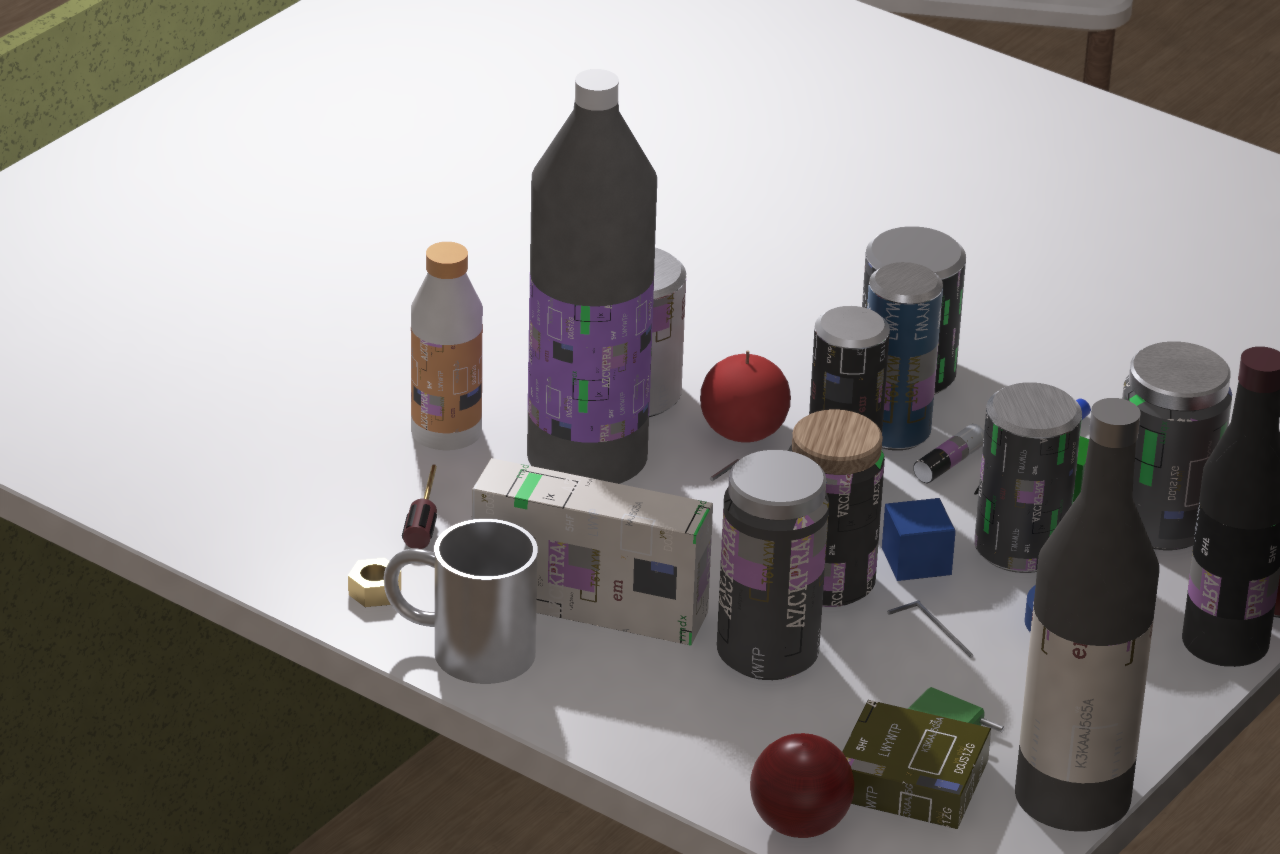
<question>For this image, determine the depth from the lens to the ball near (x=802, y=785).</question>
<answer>~260 cm</answer>
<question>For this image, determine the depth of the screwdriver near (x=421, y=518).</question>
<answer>~289 cm</answer>
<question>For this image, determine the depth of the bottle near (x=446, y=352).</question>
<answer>~295 cm</answer>
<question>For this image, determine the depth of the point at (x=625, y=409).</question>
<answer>~293 cm</answer>
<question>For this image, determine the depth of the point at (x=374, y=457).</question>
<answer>~299 cm</answer>
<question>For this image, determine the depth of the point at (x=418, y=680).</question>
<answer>~277 cm</answer>
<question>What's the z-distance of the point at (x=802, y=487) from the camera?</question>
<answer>~271 cm</answer>
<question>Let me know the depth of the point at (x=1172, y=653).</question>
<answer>~282 cm</answer>
